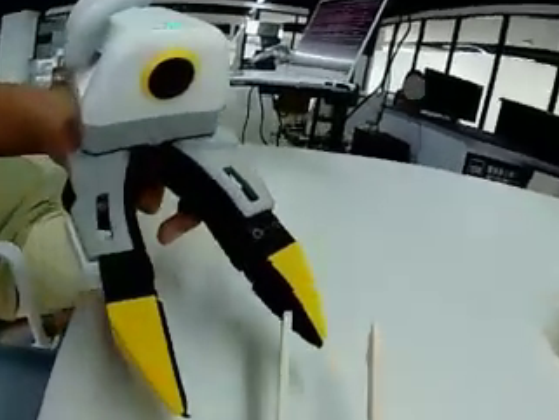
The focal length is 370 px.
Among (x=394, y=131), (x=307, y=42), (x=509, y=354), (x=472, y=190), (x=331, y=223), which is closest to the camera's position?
(x=509, y=354)

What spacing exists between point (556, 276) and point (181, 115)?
40.8 centimetres

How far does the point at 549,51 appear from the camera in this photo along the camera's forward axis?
8.834 feet

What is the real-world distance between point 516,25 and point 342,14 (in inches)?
147.48

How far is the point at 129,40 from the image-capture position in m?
0.136

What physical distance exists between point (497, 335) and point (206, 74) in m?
0.245

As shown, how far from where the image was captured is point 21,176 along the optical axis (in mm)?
687

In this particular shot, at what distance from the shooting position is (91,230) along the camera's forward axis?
0.480 ft

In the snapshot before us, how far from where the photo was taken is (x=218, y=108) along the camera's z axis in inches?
7.25

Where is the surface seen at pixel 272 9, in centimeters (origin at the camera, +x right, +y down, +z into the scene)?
(-21.0, -348.3, 565.4)

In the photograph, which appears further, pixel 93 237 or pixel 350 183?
pixel 350 183

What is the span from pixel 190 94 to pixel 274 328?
13.3 cm

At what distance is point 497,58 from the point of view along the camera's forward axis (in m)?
3.425

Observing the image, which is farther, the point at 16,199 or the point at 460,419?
the point at 16,199

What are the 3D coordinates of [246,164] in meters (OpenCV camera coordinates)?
(-0.018, -0.025, 0.197)

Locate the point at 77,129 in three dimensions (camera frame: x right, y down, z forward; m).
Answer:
(-0.107, -0.047, 0.171)

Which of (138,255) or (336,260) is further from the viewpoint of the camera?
(336,260)

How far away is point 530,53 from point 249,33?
4.375 metres

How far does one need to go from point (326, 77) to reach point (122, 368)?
0.709 meters

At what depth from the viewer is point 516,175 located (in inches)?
78.25

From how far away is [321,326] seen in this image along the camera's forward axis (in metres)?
0.163

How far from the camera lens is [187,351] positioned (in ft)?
0.572

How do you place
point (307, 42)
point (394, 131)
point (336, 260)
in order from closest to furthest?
1. point (336, 260)
2. point (307, 42)
3. point (394, 131)
